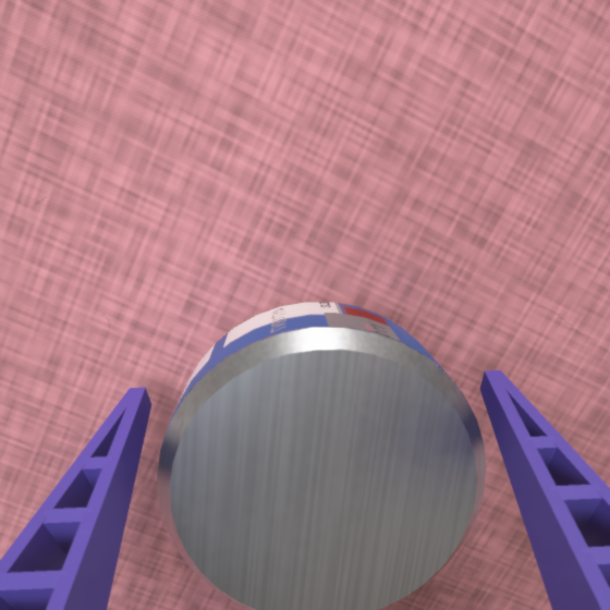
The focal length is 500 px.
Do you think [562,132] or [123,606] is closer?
[562,132]

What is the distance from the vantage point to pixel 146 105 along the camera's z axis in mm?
134

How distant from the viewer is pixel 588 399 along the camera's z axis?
6.36 inches

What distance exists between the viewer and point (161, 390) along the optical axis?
15.3 centimetres

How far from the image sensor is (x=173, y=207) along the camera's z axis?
14.0 cm

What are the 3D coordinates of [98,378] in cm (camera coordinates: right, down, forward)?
(-6.3, 2.2, 15.1)

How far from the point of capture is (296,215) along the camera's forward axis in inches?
5.61

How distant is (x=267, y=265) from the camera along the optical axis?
0.478 feet

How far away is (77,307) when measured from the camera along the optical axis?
146 millimetres

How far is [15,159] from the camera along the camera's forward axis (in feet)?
0.44

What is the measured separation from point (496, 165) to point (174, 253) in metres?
0.10

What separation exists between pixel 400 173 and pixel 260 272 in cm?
4.9

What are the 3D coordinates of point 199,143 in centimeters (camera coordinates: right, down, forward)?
(-2.9, -4.4, 13.7)

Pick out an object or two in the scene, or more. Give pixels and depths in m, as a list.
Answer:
- can (319, 462): 0.123 m

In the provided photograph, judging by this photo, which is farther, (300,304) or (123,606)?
(123,606)

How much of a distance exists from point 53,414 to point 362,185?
0.380 feet

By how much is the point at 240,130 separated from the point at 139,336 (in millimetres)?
66

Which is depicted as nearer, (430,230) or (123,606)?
(430,230)
